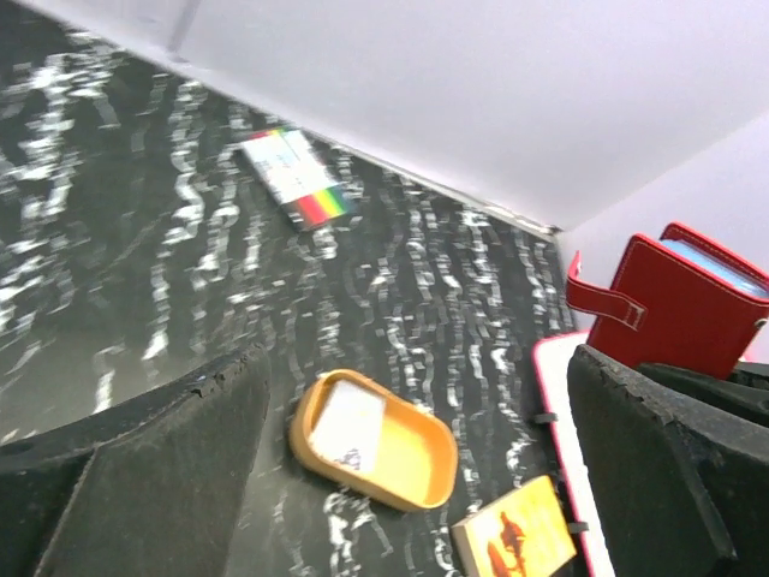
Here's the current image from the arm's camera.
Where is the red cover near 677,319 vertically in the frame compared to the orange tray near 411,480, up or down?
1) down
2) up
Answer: 2
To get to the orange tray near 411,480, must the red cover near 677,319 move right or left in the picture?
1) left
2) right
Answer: 1
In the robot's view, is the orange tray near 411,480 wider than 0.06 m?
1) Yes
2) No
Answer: 1
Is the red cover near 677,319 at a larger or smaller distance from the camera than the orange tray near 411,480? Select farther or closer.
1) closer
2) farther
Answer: 1
